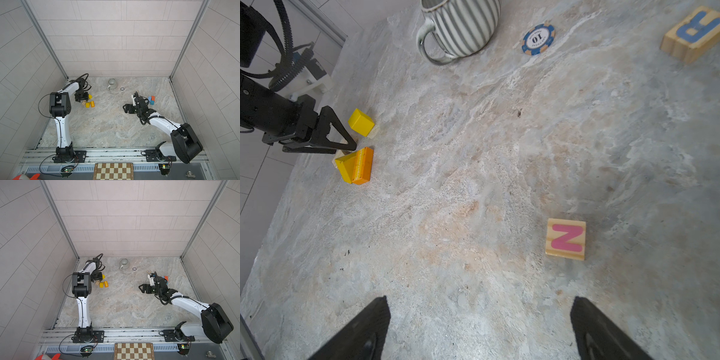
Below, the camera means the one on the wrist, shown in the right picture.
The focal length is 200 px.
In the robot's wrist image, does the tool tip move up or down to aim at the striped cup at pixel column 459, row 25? up
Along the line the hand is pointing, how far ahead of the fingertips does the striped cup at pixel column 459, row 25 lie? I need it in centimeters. 25.2
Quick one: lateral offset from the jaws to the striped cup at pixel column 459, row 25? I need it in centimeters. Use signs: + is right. -1.9
